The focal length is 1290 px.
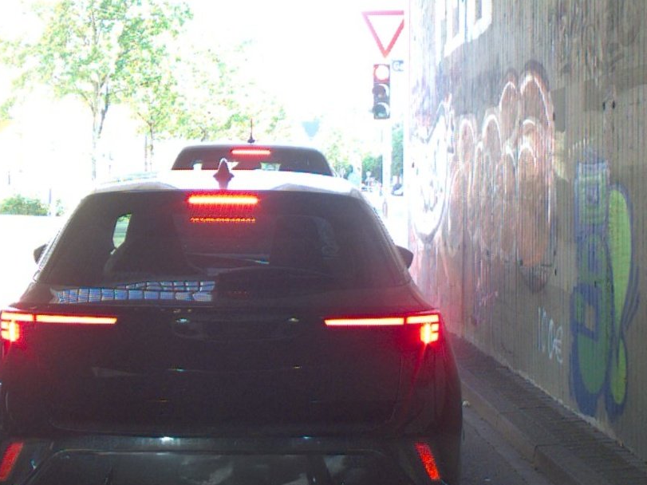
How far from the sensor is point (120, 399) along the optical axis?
13.8 ft

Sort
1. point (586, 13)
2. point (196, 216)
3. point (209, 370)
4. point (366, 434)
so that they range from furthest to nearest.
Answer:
point (586, 13)
point (196, 216)
point (209, 370)
point (366, 434)

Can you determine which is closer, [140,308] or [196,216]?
[140,308]

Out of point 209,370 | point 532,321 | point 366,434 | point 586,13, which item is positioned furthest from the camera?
point 532,321

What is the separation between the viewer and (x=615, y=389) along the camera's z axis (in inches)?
295

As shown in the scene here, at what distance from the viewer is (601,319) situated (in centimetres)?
780

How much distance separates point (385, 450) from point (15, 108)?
182ft

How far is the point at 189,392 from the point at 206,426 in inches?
4.7

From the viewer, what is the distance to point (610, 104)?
24.7ft

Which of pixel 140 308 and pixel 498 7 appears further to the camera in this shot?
pixel 498 7

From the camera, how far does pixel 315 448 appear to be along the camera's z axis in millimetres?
4323

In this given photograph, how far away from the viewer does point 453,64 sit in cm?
1272

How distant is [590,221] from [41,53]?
51.2m

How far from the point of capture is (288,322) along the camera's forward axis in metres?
4.32

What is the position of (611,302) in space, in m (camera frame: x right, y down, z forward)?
(1.68, 0.33, 7.62)

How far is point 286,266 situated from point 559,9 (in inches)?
193

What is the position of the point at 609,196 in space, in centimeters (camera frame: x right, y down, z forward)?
(168, -26, 761)

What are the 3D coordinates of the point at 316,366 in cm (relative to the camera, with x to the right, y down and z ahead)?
(-2, 39, 433)

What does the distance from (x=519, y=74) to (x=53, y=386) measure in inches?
248

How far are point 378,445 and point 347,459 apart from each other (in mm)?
128

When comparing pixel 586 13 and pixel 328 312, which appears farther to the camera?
pixel 586 13

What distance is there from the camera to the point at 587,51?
8002 millimetres

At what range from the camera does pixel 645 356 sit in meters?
7.00
